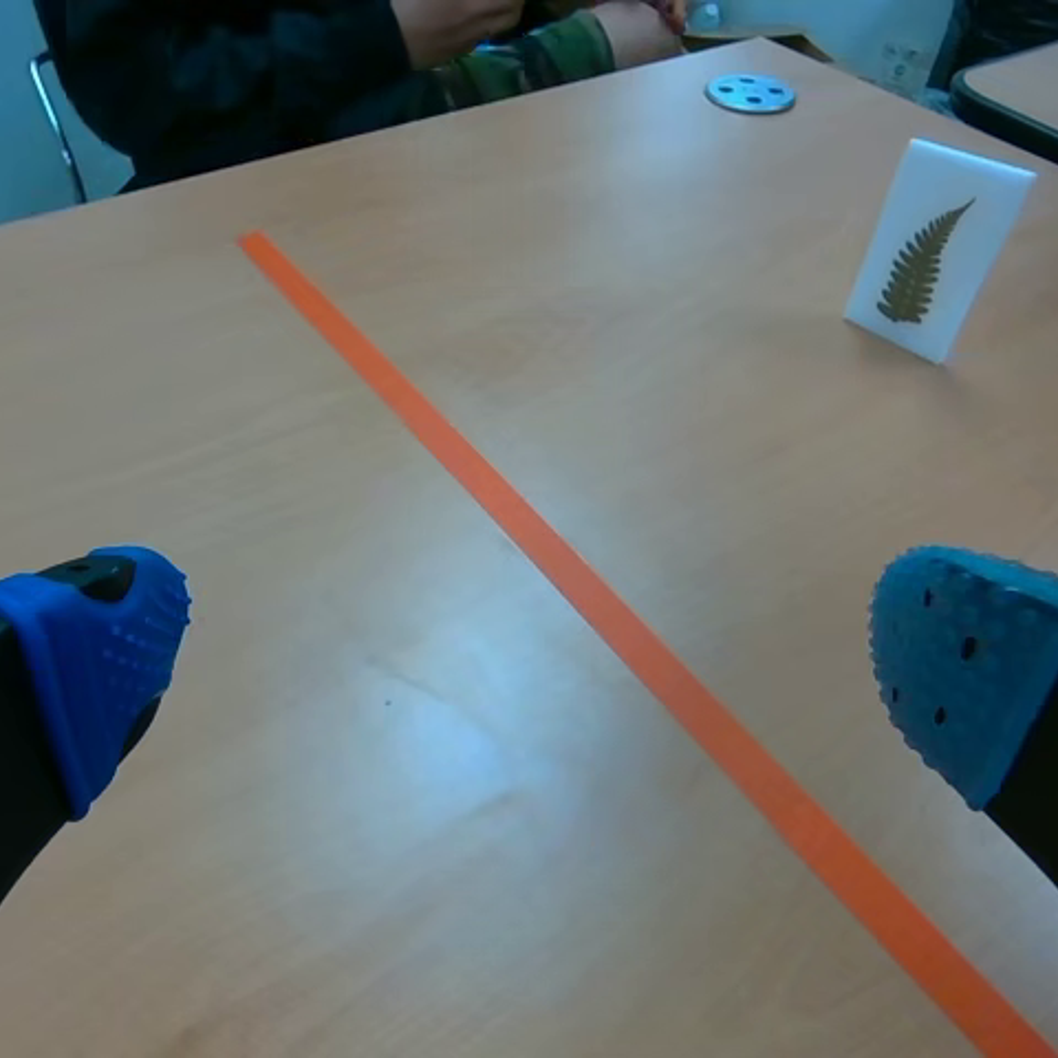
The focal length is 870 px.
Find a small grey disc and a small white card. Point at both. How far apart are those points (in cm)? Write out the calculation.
Small grey disc: at (752, 93), depth ≈ 68.9 cm
Small white card: at (937, 247), depth ≈ 43.6 cm
Difference in the image plane ≈ 21.2 cm
Depth difference = 68.9 − 43.6 = 25.3 cm
Distance = √(difference in the image plane² + depth difference²) = √(21.2² + 25.3²) = 33.0 cm
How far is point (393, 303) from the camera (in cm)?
49.7
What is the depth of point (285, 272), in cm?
51.6
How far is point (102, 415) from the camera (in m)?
0.43
